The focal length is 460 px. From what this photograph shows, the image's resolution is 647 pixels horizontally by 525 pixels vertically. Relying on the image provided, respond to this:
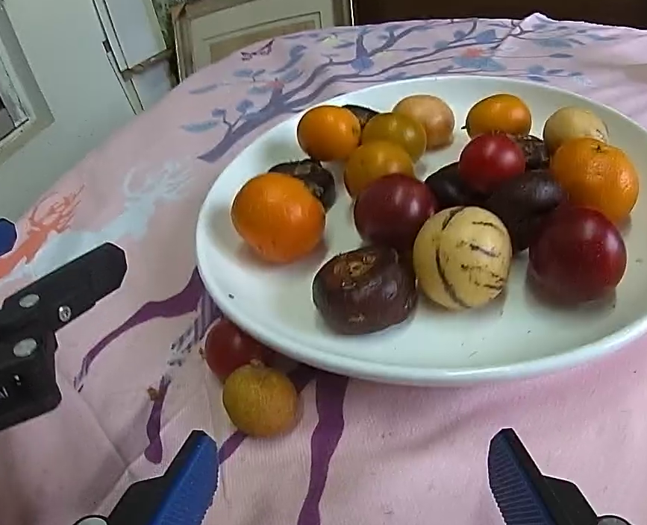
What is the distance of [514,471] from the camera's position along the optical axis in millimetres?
90

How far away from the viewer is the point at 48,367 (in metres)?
0.10

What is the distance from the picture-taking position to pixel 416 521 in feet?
0.42

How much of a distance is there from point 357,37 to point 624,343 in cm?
57.1

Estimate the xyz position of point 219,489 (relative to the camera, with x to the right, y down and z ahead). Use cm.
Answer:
(-4.1, 8.5, 15.6)

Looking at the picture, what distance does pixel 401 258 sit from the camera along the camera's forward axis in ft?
0.60

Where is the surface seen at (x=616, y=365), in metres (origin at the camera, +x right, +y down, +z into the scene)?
(0.115, 0.038, 0.151)

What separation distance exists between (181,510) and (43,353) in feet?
0.18

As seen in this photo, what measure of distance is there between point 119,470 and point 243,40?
1.38 m

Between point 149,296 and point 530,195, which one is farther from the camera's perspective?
point 149,296

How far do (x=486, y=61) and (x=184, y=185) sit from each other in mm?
321

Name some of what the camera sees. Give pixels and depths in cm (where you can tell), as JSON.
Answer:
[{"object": "small red fruit", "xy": [231, 347], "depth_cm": 18.2}, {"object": "yellowish fruit", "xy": [261, 400], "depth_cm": 15.9}, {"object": "white plate", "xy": [502, 353]}, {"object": "striped pale melon", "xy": [463, 256], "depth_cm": 16.2}]

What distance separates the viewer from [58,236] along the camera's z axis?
357 millimetres

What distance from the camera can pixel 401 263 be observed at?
0.18 m

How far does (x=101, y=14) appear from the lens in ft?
3.93

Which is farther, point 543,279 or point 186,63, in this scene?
point 186,63

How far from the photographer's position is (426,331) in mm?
179

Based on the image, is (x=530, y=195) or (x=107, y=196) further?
(x=107, y=196)
